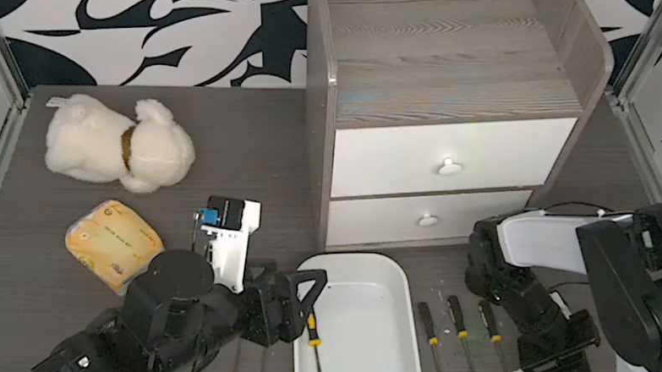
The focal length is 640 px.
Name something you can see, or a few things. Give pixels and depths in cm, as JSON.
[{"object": "white plush dog toy", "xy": [87, 140], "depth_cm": 99.9}]
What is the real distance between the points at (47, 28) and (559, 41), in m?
0.87
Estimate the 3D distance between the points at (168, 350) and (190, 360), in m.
0.05
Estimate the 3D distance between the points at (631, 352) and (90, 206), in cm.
78.0
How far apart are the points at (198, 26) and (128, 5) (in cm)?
12.6
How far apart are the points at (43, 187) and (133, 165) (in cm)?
16.5
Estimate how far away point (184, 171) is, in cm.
104.5
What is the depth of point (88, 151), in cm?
101.0
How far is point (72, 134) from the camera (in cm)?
99.7
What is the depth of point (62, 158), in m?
1.01
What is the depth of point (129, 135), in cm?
103.2
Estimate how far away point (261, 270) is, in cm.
72.0
